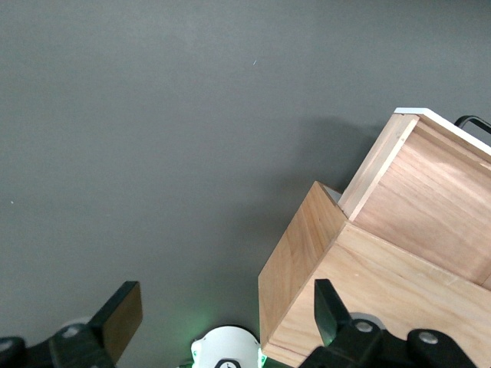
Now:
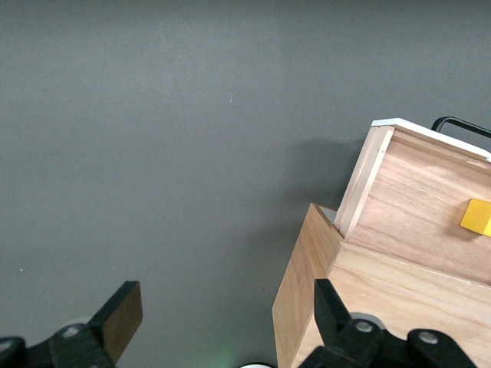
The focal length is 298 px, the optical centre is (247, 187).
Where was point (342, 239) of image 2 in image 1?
[346, 219]
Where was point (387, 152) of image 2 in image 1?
[405, 142]
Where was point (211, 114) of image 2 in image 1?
[231, 74]
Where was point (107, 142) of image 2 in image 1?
[119, 85]
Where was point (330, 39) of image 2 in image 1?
[367, 16]
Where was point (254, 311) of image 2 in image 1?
[240, 277]
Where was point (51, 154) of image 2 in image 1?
[57, 87]
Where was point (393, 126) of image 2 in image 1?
[418, 116]
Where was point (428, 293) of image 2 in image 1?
[417, 282]
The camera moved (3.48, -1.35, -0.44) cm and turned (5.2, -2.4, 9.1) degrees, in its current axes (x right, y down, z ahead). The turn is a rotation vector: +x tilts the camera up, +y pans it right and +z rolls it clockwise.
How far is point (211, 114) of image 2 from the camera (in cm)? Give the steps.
Match in image 1: (231, 74)
Lens distortion: small
Without the rotation = (231, 74) rotated by (-5.2, 2.4, -9.1) degrees = (229, 107)
Parallax in x = 229 - 211 = 18 px
Pixels from centre = 229 - 247 = -18 px
Depth = (focal length * move right - pixels from centre * move ahead) / parallax = (298 * 3.48 - (-18) * (-0.44)) / 18 = (1037.04 - 7.92) / 18 = 1029.12 / 18 = 57.2 cm
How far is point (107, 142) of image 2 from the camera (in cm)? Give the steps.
Match in image 1: (119, 85)
Lens distortion: small
Without the rotation = (119, 85) rotated by (-5.2, 2.4, -9.1) degrees = (124, 135)
Parallax in x = 124 - 107 = 17 px
Pixels from centre = 124 - 247 = -123 px
Depth = (focal length * move right - pixels from centre * move ahead) / parallax = (298 * 3.48 - (-123) * (-0.44)) / 17 = (1037.04 - 54.12) / 17 = 982.92 / 17 = 57.8 cm
